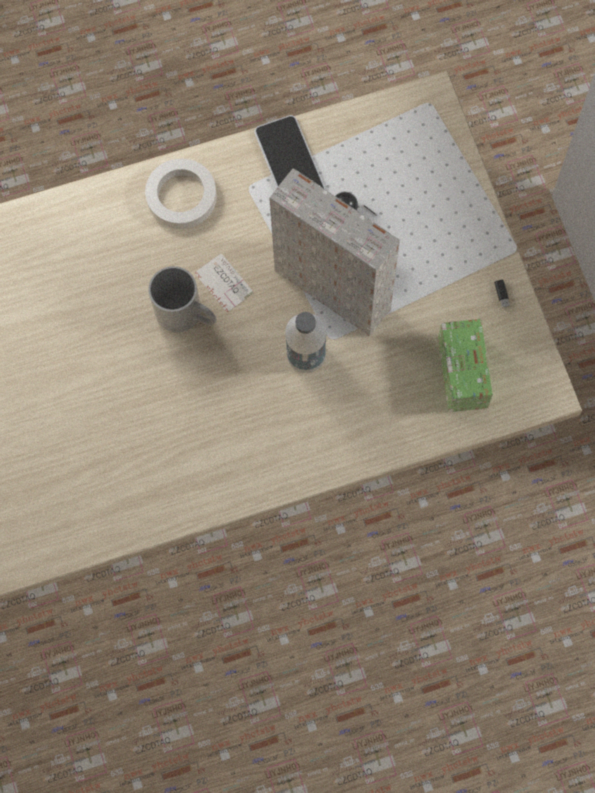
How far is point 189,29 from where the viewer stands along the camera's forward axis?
11.130 feet

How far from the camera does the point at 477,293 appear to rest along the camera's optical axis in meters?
2.423

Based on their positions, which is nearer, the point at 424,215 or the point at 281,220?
the point at 281,220

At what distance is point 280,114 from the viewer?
3.328 metres

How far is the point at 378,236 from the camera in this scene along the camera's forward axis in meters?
2.149

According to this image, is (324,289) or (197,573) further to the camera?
(197,573)

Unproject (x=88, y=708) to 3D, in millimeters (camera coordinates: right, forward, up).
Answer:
(-405, 2959, -606)

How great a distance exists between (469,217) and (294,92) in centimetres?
100.1

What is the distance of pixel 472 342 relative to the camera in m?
2.323

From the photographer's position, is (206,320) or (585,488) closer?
(206,320)

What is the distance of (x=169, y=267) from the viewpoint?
2.341m

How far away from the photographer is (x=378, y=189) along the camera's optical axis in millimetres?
2477

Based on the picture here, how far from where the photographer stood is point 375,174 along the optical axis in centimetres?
248.5

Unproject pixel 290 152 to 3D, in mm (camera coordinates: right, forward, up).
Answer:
(-11, 2490, 397)

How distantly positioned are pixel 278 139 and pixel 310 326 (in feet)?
1.334

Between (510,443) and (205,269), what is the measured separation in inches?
36.63

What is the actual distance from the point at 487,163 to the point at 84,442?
1.318 m
